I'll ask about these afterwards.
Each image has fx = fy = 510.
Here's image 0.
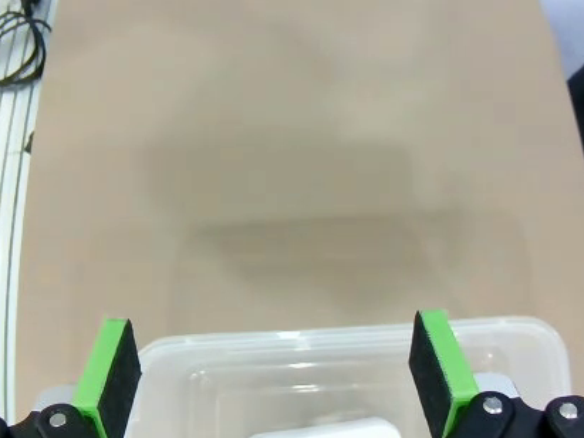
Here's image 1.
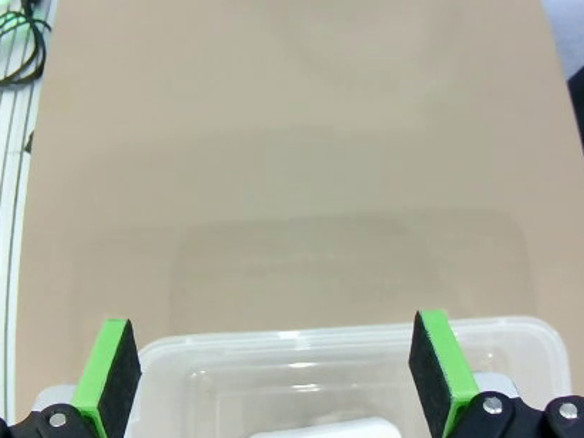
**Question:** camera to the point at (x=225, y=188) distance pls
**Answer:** Maybe 0.501 m.

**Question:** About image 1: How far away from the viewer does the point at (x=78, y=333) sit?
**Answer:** I'd estimate 0.478 m.

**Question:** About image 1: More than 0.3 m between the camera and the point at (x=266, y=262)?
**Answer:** Yes

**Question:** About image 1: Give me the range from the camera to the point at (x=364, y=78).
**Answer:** About 0.517 m from the camera.

